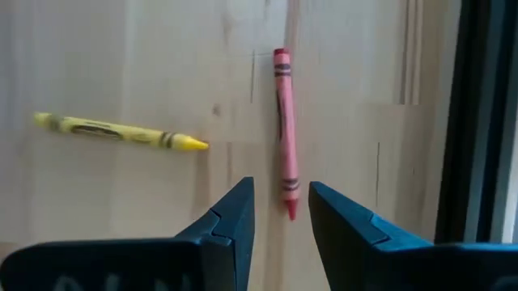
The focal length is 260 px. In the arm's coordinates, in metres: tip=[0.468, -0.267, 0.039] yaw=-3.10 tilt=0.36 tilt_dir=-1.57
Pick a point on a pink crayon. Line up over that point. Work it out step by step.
Pink crayon: pixel (290, 183)
Spot straight below the gripper: (280, 178)
Offset right in the image: about 0.006 m
Offset up in the image: about -0.002 m
Image right, in the arm's axes = (cos(yaw), sin(yaw)) = (cos(-3.10), sin(-3.10)) = (-0.999, -0.042)
Image up, in the arm's axes = (-sin(yaw), cos(yaw)) = (0.042, -0.999)
Move = offset right * image right + offset up * image up = 0.006 * (-0.999, -0.042) + (-0.002) * (0.042, -0.999) = (-0.006, 0.002) m
New position = tip + move = (0.468, -0.267) + (-0.006, 0.002) = (0.462, -0.265) m
Distance to move = sqrt((-0.006)^2 + 0.002^2) = 0.006 m
Already lined up (within 0.02 m)? 0.006 < 0.02, so yes
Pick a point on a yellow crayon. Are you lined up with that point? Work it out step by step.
Yellow crayon: pixel (159, 138)
Spot straight below the gripper: (280, 178)
Offset right in the image: about -0.069 m
Offset up in the image: about 0.023 m
Image right, in the arm's axes = (cos(yaw), sin(yaw)) = (cos(-3.10), sin(-3.10)) = (-0.999, -0.042)
Image up, in the arm's axes = (-sin(yaw), cos(yaw)) = (0.042, -0.999)
Move = offset right * image right + offset up * image up = -0.069 * (-0.999, -0.042) + 0.023 * (0.042, -0.999) = (0.070, -0.020) m
New position = tip + move = (0.468, -0.267) + (0.070, -0.020) = (0.538, -0.287) m
Distance to move = sqrt(0.070^2 + (-0.020)^2) = 0.073 m
Lined up (within 0.02 m)? 0.073 >= 0.02, so no
